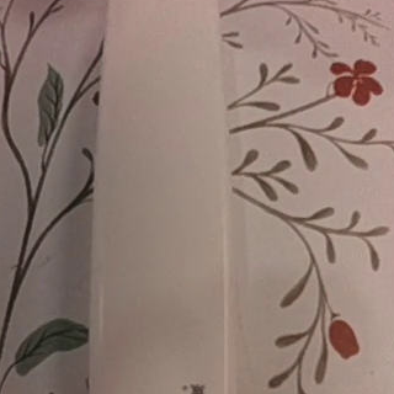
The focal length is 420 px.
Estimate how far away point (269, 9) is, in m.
0.121
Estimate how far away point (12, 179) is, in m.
0.116
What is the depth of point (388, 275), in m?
0.102
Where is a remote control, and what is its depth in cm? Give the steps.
Location: (161, 208)
Edges: (93, 265), (230, 265)
Size in the image = 230 - 93 = 137 px
True size ≈ 2.7 cm
Distance from the camera = focal length · true size / size in the image = 420 · 2.7 / 137 = 8.3 cm
